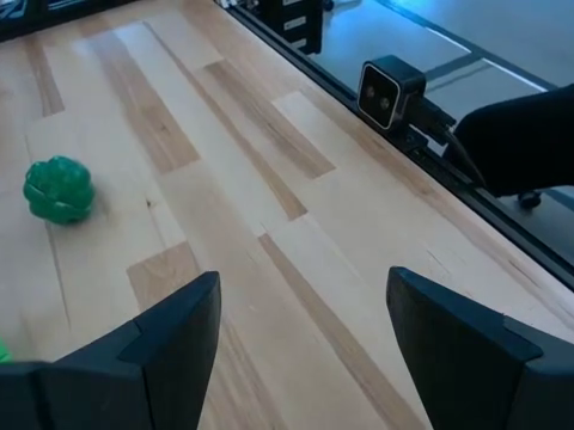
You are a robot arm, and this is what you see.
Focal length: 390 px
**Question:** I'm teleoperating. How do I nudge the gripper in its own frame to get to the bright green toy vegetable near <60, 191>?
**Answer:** The fingertips will meet the bright green toy vegetable near <60, 191> after a gripper-frame move of 16cm left, 2cm down and 17cm forward.

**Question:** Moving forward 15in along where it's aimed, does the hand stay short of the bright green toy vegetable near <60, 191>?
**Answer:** No.

